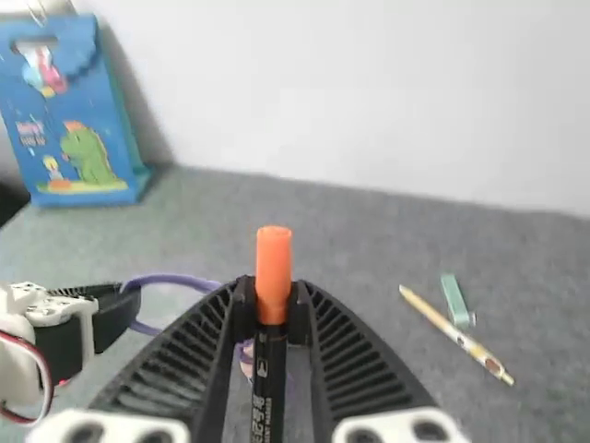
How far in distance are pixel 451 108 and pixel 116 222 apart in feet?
1.620

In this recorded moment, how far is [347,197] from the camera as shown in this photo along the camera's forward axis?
1.948ft

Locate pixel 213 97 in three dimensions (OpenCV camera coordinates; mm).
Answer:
(-132, -181, 606)

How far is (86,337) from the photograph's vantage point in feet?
0.875

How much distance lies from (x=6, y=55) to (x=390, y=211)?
1.934 feet

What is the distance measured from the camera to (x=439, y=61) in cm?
46.8

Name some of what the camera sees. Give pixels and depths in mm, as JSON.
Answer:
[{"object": "orange-capped black marker", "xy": [273, 257], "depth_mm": 121}]

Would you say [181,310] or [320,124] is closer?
[181,310]

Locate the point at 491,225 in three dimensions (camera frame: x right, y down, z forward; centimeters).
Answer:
(23.4, 0.4, 52.1)

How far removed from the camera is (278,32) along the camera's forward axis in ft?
1.679

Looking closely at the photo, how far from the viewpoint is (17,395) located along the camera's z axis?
244 millimetres

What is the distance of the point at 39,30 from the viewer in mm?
582

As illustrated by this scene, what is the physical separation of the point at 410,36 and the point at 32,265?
578 millimetres

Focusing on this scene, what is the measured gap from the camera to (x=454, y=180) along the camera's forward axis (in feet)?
1.822

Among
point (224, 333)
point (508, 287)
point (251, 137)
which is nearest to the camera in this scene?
point (224, 333)

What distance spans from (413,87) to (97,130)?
0.459 meters

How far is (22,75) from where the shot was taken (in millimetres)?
602

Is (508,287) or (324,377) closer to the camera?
(324,377)
